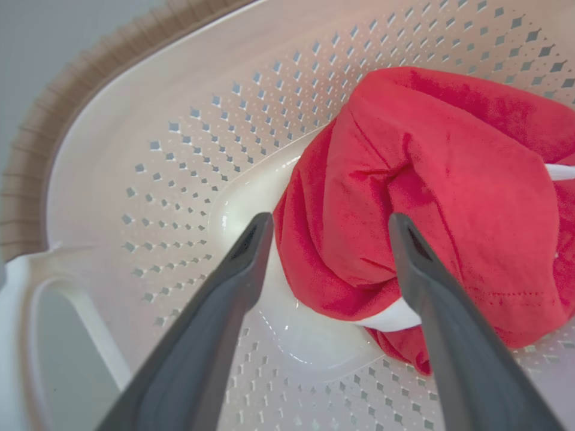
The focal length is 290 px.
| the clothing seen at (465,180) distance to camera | 11.4 centimetres |
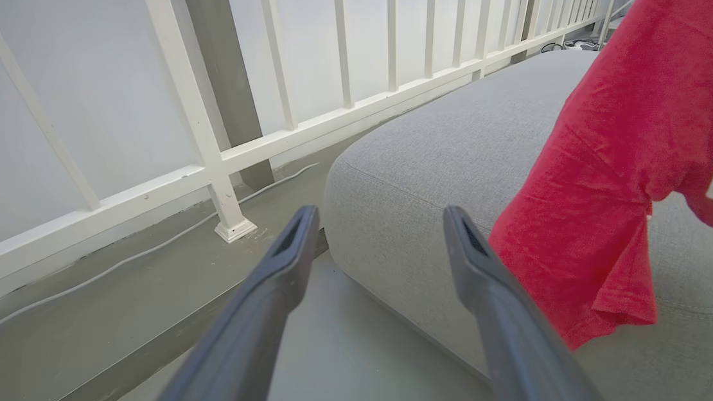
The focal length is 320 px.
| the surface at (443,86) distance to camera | 113.5 centimetres |
